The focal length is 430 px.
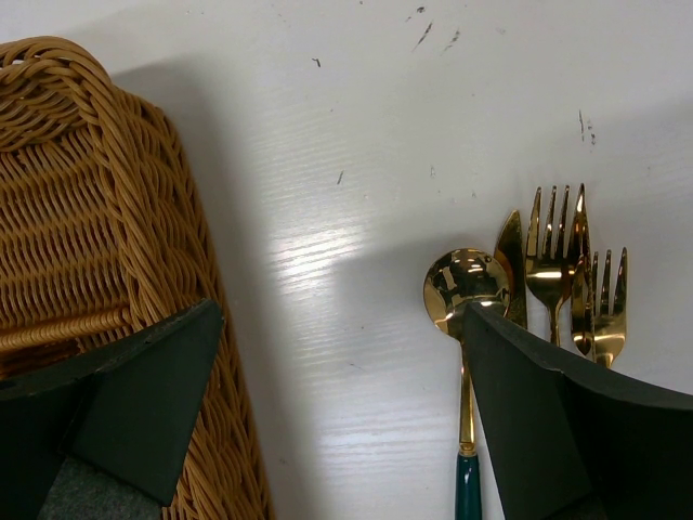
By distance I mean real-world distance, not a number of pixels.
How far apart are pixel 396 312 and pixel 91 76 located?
17.2 cm

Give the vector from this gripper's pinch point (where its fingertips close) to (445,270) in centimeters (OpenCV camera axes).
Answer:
(4.5, -1.3, 3.6)

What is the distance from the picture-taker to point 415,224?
212 mm

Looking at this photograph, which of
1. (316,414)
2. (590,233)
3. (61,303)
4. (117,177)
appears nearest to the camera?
(117,177)

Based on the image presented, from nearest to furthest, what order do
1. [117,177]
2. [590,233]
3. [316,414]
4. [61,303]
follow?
[117,177] → [590,233] → [316,414] → [61,303]

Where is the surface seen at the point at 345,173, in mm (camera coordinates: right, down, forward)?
(-5, -42, 217)

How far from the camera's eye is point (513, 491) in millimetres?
102

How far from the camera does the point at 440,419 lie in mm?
217

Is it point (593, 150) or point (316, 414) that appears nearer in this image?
point (593, 150)

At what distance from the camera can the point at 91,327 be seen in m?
0.18

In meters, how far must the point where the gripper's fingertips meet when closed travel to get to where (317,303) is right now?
0.08

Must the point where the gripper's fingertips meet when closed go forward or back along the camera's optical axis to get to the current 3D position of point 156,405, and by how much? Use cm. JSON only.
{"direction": "back", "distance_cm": 4.6}

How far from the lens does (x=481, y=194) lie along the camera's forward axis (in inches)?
8.02

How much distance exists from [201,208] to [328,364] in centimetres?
10.9

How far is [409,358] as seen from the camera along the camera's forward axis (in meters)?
0.22

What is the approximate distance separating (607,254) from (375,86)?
135 mm

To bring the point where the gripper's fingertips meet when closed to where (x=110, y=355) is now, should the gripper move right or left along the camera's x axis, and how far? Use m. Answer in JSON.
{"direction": "left", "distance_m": 0.048}

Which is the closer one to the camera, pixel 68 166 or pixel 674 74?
pixel 674 74

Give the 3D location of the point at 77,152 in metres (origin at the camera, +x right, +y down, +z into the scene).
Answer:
(-0.158, -0.059, 0.238)

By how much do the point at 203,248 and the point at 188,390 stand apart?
0.12 m

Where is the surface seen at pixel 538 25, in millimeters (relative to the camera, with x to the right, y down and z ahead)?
(84, -106, 192)

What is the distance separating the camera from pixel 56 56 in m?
0.18

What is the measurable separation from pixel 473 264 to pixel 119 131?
15.9 cm

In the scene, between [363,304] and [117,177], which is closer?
[117,177]

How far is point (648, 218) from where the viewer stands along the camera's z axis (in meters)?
0.19

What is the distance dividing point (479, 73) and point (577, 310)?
120 mm

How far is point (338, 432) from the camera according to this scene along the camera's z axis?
229 mm
